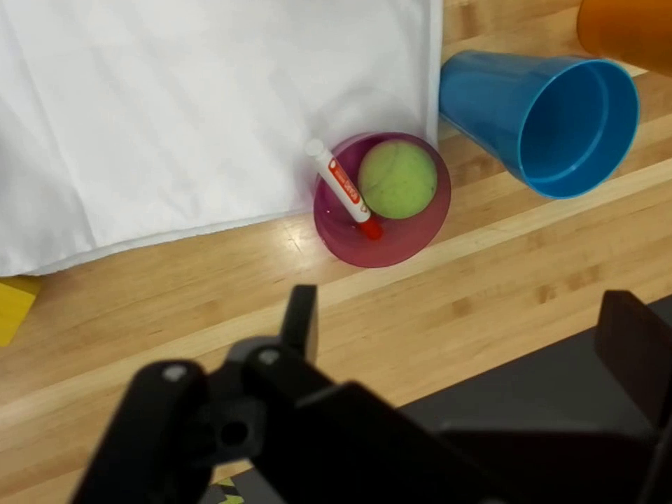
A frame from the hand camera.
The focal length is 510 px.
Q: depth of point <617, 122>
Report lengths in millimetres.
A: About 337 mm.
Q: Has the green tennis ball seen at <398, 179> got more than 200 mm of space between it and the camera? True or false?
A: True.
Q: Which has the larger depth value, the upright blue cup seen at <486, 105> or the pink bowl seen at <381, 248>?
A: The pink bowl.
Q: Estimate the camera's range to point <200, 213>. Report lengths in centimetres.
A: About 43.0 cm.
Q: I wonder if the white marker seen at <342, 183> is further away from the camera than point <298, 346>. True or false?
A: True.
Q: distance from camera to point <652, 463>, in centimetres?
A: About 7.4 cm.
